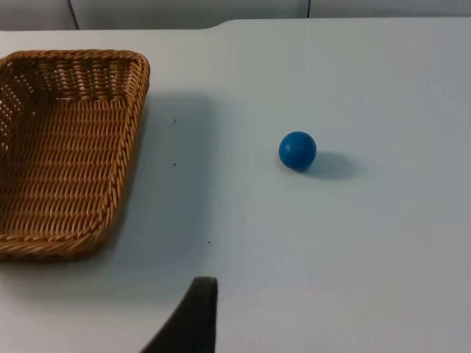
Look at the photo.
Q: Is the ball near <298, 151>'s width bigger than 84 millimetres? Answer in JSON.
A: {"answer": false}
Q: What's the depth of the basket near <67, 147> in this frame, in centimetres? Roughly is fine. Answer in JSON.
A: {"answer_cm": 53}
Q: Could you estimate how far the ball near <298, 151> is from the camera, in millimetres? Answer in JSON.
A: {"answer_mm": 485}
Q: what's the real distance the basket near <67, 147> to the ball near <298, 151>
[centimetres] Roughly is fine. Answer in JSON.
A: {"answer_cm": 27}
